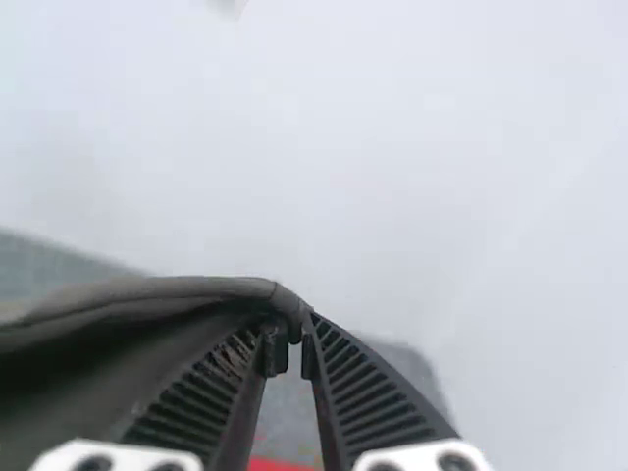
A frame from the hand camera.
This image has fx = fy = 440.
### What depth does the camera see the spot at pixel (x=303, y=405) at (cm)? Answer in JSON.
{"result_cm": 52.0}

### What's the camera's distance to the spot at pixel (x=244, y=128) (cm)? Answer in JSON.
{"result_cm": 52.4}

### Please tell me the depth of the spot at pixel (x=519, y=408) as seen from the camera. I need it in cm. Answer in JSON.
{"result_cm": 59.7}

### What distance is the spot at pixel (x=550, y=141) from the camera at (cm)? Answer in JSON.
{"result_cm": 57.9}

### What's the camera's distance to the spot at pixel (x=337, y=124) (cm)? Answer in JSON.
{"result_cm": 53.4}

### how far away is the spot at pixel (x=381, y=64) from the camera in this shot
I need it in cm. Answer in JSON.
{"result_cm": 50.1}

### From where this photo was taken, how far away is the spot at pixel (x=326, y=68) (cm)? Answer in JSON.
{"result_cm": 49.6}

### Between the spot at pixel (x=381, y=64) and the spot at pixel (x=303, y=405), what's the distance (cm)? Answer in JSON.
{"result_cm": 40.3}

